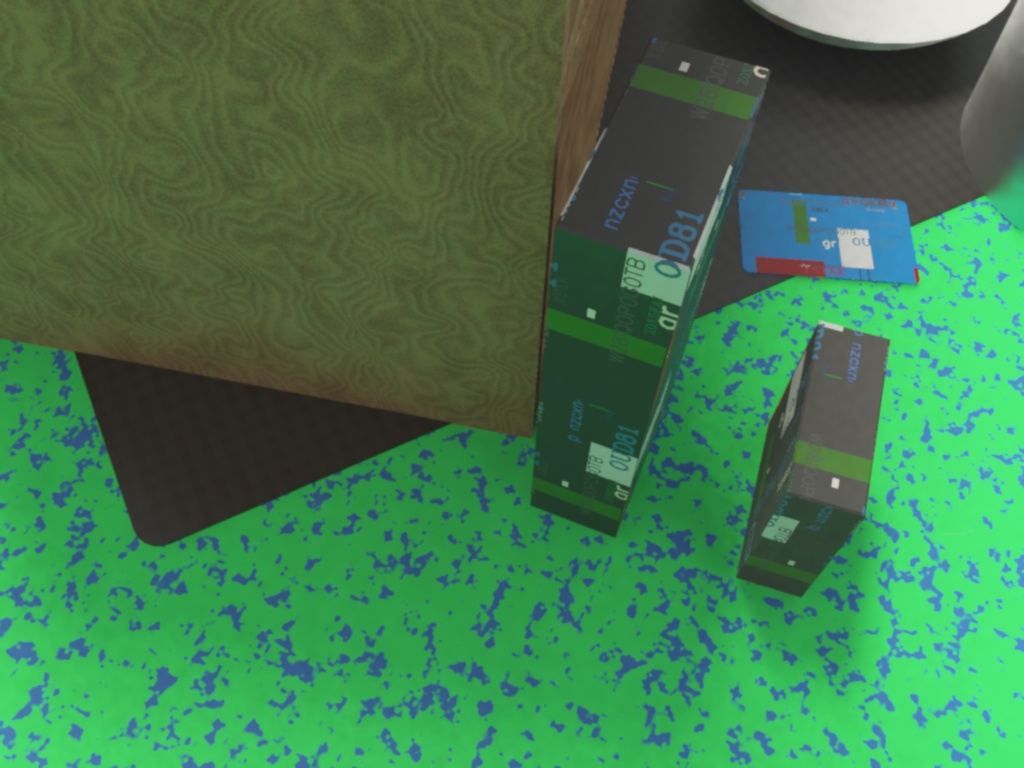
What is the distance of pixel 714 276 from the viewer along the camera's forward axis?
0.475m

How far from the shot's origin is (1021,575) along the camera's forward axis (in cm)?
39.8

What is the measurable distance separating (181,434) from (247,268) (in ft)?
0.327

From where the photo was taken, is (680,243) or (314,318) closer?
(680,243)

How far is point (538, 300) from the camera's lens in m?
0.342

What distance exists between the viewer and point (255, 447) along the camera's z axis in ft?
1.380

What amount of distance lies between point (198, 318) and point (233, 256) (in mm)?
53

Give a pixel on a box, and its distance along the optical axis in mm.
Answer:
(635,274), 262 mm

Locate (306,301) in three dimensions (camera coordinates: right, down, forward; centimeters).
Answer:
(-7.8, -3.1, 37.2)

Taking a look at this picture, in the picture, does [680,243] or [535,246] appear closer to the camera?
[680,243]

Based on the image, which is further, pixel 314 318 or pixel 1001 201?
pixel 1001 201

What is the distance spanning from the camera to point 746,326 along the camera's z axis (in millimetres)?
461

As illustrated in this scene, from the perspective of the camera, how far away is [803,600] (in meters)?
0.391

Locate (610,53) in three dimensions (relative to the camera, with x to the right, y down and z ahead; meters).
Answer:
(0.055, -0.185, 0.547)

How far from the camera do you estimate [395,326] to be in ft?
1.228

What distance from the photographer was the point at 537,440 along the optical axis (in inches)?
14.15

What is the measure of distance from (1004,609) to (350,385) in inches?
11.10

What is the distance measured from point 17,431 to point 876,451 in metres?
0.373
